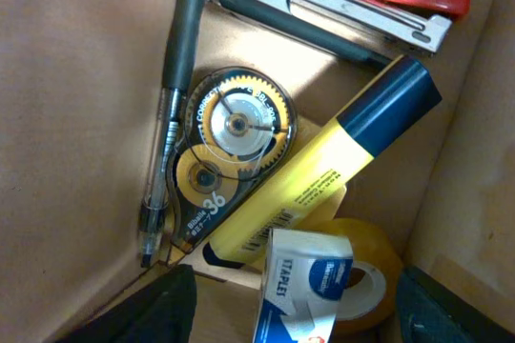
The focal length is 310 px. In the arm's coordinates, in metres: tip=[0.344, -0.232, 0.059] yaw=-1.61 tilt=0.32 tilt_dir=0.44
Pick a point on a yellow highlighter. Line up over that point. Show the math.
Yellow highlighter: pixel (319, 163)
Spot straight below the gripper: (297, 262)
Offset right in the picture ≈ 0.006 m
Offset up in the picture ≈ 0.032 m
Picture right, in the arm's axes = (cos(yaw), sin(yaw)) = (cos(-1.61), sin(-1.61)) = (-0.039, -0.999)
Picture up, in the arm's axes = (-sin(yaw), cos(yaw)) = (0.999, -0.039)
Move = offset right * picture right + offset up * picture up = 0.006 * (-0.039, -0.999) + 0.032 * (0.999, -0.039) = (0.032, -0.007) m
Target = tip + move = (0.344, -0.232) + (0.032, -0.007) = (0.376, -0.239) m
Length of the move = sqrt(0.032^2 + (-0.007)^2) = 0.033 m
Lined up before moving (within 0.02 m)? 0.033 >= 0.02, so no
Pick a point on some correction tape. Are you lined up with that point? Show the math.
Correction tape: pixel (225, 143)
Spot straight below the gripper: (297, 262)
Offset right in the picture ≈ -0.037 m
Offset up in the picture ≈ 0.038 m
Picture right, in the arm's axes = (cos(yaw), sin(yaw)) = (cos(-1.61), sin(-1.61)) = (-0.039, -0.999)
Picture up, in the arm's axes = (-sin(yaw), cos(yaw)) = (0.999, -0.039)
Move = offset right * picture right + offset up * picture up = -0.037 * (-0.039, -0.999) + 0.038 * (0.999, -0.039) = (0.039, 0.035) m
Target = tip + move = (0.344, -0.232) + (0.039, 0.035) = (0.383, -0.197) m
Length of the move = sqrt(0.039^2 + 0.035^2) = 0.052 m
Lined up (within 0.02 m)? 0.052 >= 0.02, so no
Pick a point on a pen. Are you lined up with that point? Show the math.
Pen: pixel (173, 113)
Spot straight below the gripper: (297, 262)
Offset right in the picture ≈ -0.066 m
Offset up in the picture ≈ 0.050 m
Picture right, in the arm's axes = (cos(yaw), sin(yaw)) = (cos(-1.61), sin(-1.61)) = (-0.039, -0.999)
Picture up, in the arm's axes = (-sin(yaw), cos(yaw)) = (0.999, -0.039)
Move = offset right * picture right + offset up * picture up = -0.066 * (-0.039, -0.999) + 0.050 * (0.999, -0.039) = (0.053, 0.064) m
Target = tip + move = (0.344, -0.232) + (0.053, 0.064) = (0.397, -0.168) m
Length of the move = sqrt(0.053^2 + 0.064^2) = 0.083 m
Lined up (within 0.02 m)? 0.083 >= 0.02, so no
